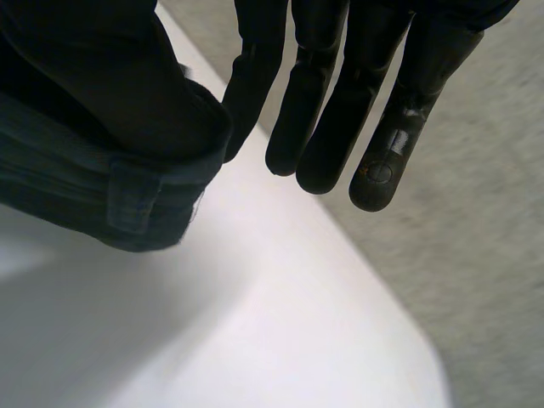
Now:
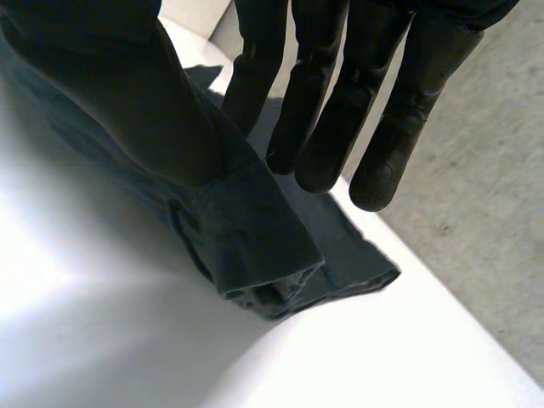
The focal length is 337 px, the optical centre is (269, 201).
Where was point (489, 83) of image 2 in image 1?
out of view
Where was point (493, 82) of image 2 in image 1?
out of view
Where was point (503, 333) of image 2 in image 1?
[362, 242]
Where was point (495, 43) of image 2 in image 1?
out of view
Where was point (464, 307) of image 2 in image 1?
[332, 219]
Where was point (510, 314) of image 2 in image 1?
[369, 225]
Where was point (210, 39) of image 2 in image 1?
out of view
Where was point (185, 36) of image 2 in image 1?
out of view
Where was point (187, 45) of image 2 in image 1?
out of view
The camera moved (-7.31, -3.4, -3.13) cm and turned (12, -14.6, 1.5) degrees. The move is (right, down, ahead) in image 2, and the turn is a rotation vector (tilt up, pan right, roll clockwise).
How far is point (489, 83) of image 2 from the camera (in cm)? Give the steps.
Same point in image 1: out of view, so can't triangulate
Depth by eye: about 58.0 cm
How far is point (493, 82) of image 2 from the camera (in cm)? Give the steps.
Same point in image 1: out of view, so can't triangulate
Depth by eye: about 57.7 cm
